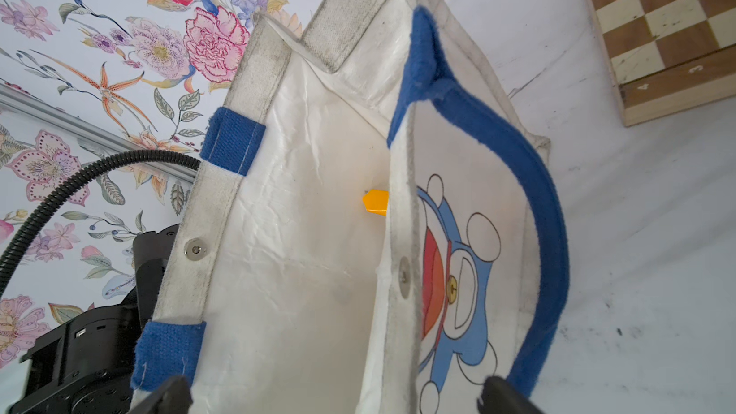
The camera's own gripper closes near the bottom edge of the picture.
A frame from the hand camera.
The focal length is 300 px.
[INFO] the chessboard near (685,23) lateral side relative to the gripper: Right.
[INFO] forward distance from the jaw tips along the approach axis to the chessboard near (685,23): 19cm.
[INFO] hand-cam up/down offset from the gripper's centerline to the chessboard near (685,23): Up 11cm.
